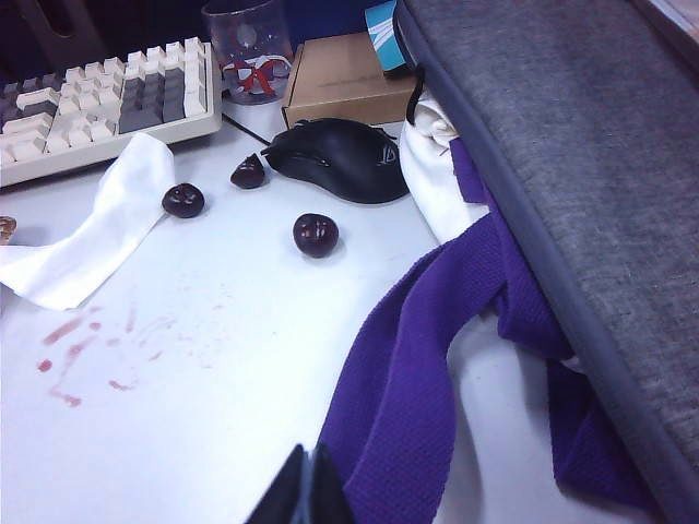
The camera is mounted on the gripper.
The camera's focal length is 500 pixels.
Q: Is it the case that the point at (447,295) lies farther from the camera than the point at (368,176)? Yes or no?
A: no
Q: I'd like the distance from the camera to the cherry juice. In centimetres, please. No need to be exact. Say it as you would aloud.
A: twenty-nine centimetres
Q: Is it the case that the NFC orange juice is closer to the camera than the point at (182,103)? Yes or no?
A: not in view
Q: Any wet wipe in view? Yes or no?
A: yes
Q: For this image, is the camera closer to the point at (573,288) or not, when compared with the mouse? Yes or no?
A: yes
